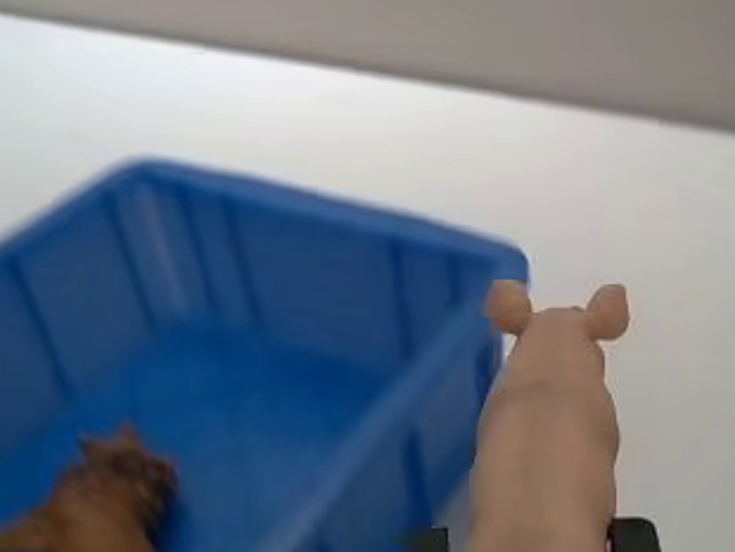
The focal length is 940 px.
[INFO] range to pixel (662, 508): 30.5 centimetres
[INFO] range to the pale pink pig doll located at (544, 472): 16.4 centimetres
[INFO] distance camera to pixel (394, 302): 35.1 centimetres
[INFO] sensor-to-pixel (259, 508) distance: 32.6 centimetres
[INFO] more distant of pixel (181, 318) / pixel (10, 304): pixel (181, 318)
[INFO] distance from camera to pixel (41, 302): 36.3 centimetres
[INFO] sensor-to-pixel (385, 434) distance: 25.3 centimetres
